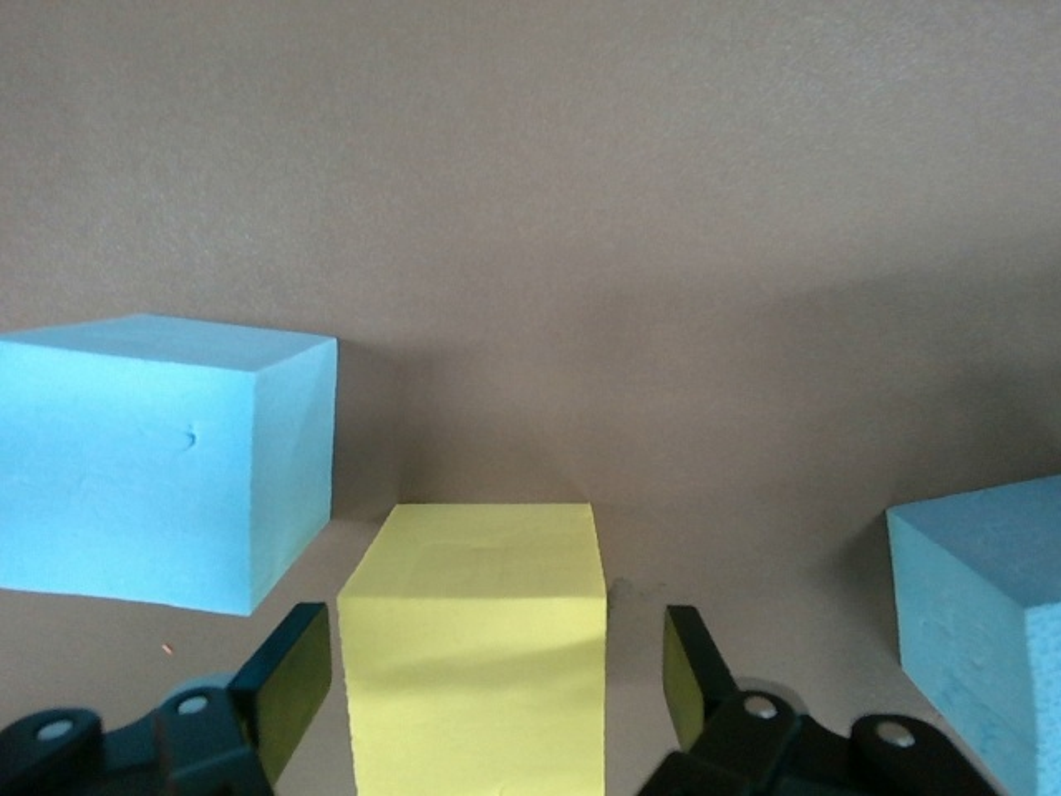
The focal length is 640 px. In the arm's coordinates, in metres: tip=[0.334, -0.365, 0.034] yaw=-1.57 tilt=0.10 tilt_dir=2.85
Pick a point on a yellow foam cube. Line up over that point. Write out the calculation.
Yellow foam cube: at (476, 665)
Spot straight below the gripper: (495, 648)
Gap right in the picture ≈ -0.003 m
Gap up in the picture ≈ 0.004 m
Picture right, in the arm's axes = (cos(yaw), sin(yaw)) = (cos(-1.57), sin(-1.57)) = (0.001, -1.000)
Picture up, in the arm's axes = (-sin(yaw), cos(yaw)) = (1.000, 0.001)
Move = gap right · picture right + gap up · picture up = -0.003 · (0.001, -1.000) + 0.004 · (1.000, 0.001) = (0.004, 0.003) m
New position = tip + move = (0.334, -0.365) + (0.004, 0.003) = (0.338, -0.362) m
Length of the move = √(0.004² + 0.003²) = 0.005 m
Lined up before the move (within 0.02 m)? 0.005 < 0.02, so yes
